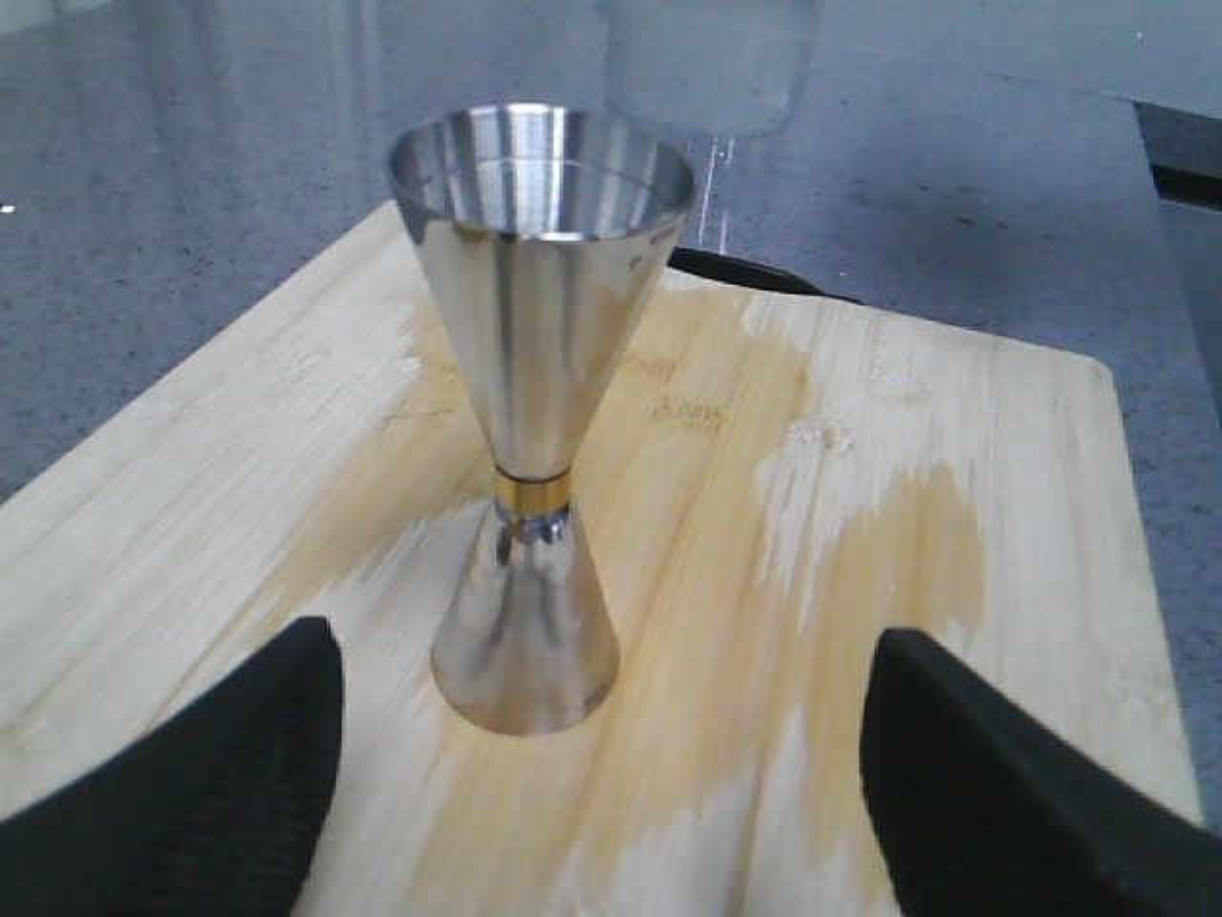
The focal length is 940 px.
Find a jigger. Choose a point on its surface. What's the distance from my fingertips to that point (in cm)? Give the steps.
Where the fingertips would meet: at (608, 687), depth ~ 11.6 cm
Jigger: at (531, 423), depth ~ 15.3 cm
Forward = object depth - fingertip depth = 15.3 - 11.6 = 3.7 cm
Right of the fingertips ~ -1.3 cm
Down from the fingertips ~ -3.3 cm
Straight-line distance = sqrt(forward**2 + right**2 + down**2) = sqrt(3.7**2 + (-1.3)**2 + (-3.3)**2) = 5.1 cm
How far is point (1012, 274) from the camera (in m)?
0.42
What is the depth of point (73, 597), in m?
0.21
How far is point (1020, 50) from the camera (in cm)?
71.4
